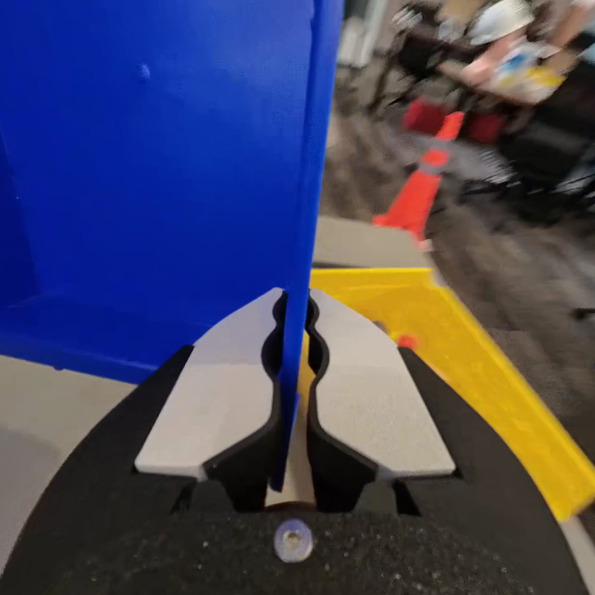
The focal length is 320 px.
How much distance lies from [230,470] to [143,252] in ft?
0.48

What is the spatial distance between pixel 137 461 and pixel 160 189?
0.14m

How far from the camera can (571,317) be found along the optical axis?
1876mm

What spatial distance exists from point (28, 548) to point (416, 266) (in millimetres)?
655

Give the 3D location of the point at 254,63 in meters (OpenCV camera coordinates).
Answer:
(-0.018, -0.097, 0.141)

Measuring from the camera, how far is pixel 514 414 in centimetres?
32.7

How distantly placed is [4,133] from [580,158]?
10.086ft

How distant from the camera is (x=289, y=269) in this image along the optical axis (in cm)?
16.7

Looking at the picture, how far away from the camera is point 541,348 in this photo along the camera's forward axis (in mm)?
1621

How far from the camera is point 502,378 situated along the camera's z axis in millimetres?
341

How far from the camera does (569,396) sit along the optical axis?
142.2 cm

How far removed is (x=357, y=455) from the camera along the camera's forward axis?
0.209 ft

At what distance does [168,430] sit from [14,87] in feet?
0.63

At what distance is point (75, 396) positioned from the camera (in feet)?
1.04

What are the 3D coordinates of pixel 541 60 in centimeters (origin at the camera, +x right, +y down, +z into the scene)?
(221.2, -212.6, 307.1)

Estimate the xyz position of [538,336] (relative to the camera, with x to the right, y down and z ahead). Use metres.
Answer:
(1.270, 0.214, 1.688)

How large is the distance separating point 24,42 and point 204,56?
0.286 feet

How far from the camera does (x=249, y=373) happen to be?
84mm
